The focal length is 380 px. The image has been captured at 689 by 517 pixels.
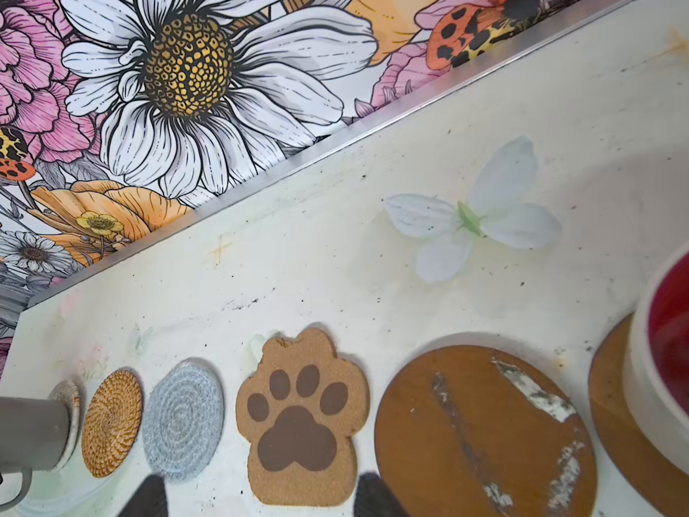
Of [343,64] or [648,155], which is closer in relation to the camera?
[648,155]

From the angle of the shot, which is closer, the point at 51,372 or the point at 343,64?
the point at 343,64

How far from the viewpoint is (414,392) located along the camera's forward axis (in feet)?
0.842

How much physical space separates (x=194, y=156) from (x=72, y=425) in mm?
342

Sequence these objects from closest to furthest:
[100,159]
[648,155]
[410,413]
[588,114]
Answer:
[410,413], [648,155], [588,114], [100,159]

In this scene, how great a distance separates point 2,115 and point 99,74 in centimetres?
13.0

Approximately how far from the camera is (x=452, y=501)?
0.739ft

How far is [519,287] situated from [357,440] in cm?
14.1

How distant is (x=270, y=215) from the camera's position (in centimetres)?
39.9

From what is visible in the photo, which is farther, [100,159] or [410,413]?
[100,159]

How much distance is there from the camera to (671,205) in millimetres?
257

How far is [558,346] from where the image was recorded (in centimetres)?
24.7

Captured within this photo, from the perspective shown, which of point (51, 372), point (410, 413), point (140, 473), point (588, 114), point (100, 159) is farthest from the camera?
point (51, 372)

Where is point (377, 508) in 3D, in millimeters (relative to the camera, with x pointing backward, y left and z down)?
(-80, -6, 48)

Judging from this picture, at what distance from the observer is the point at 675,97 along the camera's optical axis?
0.921 ft

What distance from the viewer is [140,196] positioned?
0.469 m

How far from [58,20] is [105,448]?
1.288 ft

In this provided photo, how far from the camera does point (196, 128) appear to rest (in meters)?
0.393

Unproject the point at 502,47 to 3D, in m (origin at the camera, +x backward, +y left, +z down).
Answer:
(-0.363, -0.124, -0.163)

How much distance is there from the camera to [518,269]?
27.5 cm

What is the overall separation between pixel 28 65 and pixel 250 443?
0.376 meters

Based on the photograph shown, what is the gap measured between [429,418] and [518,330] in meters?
0.073

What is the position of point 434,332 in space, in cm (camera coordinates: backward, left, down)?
(-27.9, -5.7, 4.8)
